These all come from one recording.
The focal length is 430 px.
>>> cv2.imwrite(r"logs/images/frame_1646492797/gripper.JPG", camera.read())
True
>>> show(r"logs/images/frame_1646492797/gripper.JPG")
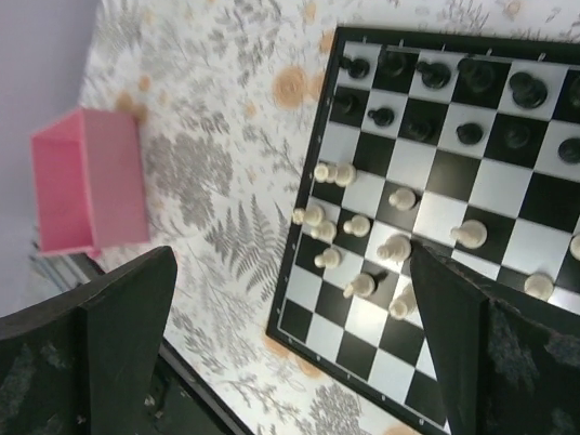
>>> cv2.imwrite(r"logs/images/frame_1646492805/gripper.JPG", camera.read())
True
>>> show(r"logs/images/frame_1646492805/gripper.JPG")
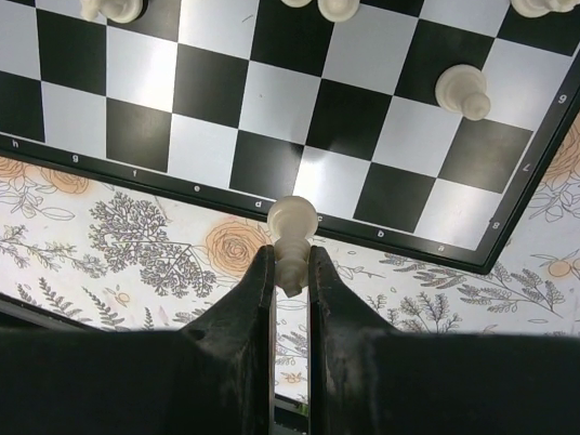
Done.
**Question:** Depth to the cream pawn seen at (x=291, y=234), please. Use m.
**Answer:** 0.155

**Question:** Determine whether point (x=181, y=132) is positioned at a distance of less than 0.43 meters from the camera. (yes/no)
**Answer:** Yes.

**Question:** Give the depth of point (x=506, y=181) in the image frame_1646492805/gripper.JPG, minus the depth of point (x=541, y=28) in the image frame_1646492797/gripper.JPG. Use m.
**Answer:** -0.074

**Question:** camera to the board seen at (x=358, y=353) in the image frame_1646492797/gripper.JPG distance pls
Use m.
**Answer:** 0.343

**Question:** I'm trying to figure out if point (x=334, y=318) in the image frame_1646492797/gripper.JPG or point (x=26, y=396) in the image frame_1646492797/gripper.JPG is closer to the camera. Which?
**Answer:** point (x=26, y=396) in the image frame_1646492797/gripper.JPG

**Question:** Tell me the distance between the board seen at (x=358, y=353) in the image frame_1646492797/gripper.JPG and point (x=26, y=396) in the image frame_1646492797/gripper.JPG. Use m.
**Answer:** 0.301

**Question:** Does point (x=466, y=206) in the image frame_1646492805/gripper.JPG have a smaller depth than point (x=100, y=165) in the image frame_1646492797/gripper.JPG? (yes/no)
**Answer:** Yes.

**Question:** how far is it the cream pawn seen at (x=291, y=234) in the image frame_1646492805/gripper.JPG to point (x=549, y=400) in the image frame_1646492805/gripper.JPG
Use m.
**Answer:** 0.126

